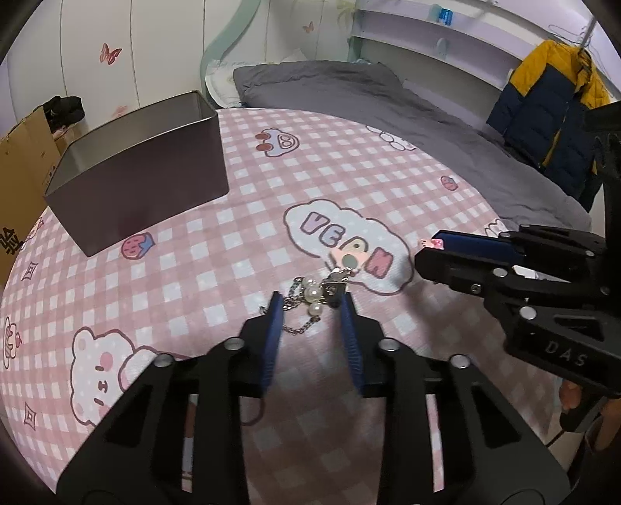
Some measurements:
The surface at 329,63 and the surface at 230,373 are 1494 millimetres apart.
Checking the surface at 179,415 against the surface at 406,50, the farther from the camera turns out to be the surface at 406,50.
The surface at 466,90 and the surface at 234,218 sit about 1567 millimetres from each other.
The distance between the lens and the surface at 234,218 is 167 millimetres.
